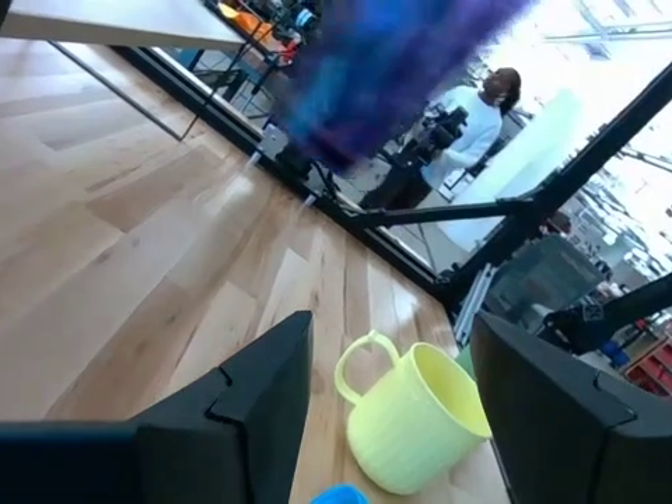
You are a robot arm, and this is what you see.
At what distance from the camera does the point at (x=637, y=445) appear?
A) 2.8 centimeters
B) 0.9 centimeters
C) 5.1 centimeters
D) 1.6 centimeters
C) 5.1 centimeters
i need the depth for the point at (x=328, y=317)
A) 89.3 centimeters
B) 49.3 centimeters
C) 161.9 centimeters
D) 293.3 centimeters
B) 49.3 centimeters
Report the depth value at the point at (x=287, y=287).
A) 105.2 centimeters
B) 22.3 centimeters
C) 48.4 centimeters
C) 48.4 centimeters
